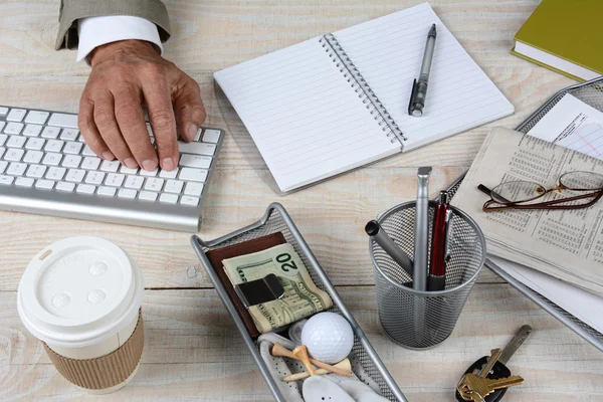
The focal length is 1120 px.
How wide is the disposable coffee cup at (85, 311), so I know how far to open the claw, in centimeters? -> 9.0cm
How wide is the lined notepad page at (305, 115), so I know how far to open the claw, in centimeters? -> 11.9cm
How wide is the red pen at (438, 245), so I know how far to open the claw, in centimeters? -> 1.1cm
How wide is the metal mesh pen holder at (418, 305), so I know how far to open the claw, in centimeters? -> 8.2cm
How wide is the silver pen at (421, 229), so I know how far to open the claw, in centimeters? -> 1.0cm
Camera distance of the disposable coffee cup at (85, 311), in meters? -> 0.830m
